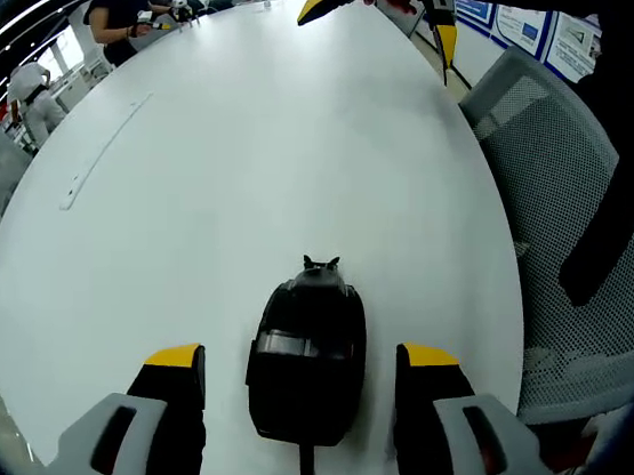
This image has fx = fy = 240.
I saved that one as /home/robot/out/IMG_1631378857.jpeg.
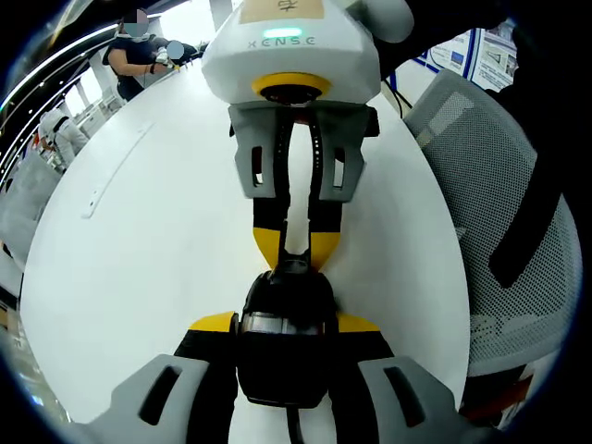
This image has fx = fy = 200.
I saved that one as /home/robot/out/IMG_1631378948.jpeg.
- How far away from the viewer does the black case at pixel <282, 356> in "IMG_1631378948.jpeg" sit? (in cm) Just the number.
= 6.6
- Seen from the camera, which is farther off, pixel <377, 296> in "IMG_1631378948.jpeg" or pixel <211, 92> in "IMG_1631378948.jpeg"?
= pixel <211, 92> in "IMG_1631378948.jpeg"
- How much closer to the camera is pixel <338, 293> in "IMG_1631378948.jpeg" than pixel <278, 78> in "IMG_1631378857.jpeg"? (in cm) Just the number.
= 16.7
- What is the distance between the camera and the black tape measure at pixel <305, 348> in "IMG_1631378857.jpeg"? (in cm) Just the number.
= 8.0
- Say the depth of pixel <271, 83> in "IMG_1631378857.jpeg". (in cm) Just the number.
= 32.0
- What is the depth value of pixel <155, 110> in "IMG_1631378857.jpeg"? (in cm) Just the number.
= 31.6
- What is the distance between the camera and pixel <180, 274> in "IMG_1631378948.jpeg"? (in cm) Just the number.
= 17.4
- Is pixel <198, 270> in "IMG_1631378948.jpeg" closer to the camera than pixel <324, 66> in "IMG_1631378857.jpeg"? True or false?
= true
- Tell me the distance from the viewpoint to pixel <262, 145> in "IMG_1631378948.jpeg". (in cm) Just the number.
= 11.8
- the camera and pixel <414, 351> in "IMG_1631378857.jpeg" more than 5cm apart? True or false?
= true
